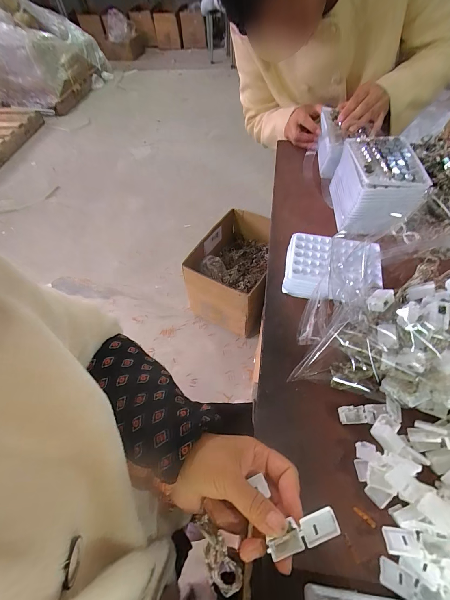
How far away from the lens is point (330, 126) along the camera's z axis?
552 millimetres

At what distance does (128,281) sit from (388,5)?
1.298 m

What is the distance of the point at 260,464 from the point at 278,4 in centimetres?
68.2

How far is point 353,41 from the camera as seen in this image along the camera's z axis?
575 mm

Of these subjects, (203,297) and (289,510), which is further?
(203,297)

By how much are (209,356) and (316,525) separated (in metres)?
0.949

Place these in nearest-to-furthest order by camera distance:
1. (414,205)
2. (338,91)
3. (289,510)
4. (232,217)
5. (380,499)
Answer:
(289,510) < (380,499) < (414,205) < (338,91) < (232,217)

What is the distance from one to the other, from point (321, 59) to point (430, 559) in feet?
2.730

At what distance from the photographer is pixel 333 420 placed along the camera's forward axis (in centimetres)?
31.2

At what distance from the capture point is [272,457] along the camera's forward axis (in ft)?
0.837

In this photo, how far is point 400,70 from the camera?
59.7cm

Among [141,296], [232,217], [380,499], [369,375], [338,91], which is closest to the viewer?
[380,499]

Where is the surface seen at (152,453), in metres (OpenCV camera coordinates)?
(-0.066, 0.139, 0.249)

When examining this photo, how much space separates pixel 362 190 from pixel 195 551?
3.425ft

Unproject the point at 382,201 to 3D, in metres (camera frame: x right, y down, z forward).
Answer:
(0.233, -0.146, 0.411)

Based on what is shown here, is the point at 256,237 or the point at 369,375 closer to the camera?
the point at 369,375

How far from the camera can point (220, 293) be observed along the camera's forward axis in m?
0.958

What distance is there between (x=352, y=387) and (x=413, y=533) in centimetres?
13.3

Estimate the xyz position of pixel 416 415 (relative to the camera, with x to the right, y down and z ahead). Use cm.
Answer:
(21.2, 12.8, 30.5)

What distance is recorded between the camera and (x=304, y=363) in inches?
12.95

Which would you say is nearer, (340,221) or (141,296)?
(340,221)

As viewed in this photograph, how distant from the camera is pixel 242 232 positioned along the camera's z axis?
1295 mm

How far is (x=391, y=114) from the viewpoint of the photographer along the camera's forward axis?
596mm
